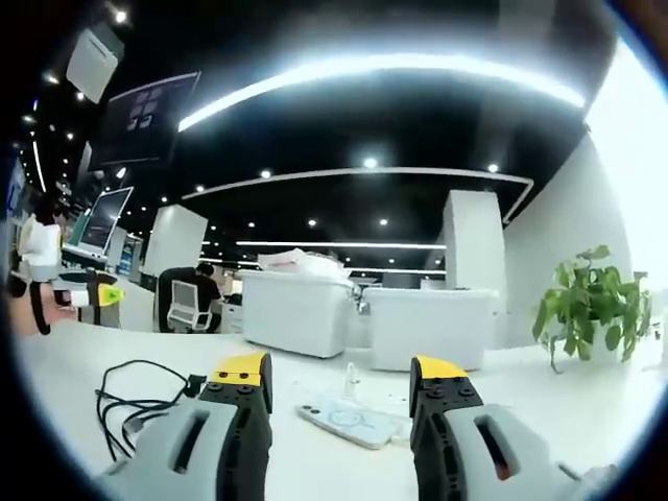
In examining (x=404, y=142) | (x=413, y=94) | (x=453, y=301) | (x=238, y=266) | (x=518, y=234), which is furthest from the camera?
(x=238, y=266)

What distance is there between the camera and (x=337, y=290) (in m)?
0.703

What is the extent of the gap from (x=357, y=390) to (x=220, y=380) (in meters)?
0.410

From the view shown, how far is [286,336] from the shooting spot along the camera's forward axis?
0.704 metres

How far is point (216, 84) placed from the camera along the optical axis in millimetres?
1515

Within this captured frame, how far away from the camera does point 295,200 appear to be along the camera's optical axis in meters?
4.158

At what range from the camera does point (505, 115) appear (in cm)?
160.9

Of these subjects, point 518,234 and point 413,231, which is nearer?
point 518,234

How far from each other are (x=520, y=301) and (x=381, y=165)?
124.34 inches

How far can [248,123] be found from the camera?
7.574 ft

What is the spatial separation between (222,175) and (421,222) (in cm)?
400.3

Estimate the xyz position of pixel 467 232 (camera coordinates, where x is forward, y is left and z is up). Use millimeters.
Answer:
(2607, -1606, 253)

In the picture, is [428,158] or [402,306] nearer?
[402,306]

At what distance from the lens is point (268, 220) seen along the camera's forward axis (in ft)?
16.320

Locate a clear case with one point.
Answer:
(351, 420)

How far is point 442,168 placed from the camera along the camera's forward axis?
258.0 centimetres

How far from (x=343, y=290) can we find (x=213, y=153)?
3396mm

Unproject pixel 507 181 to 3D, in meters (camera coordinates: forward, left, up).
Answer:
(2.608, -2.500, 1.086)
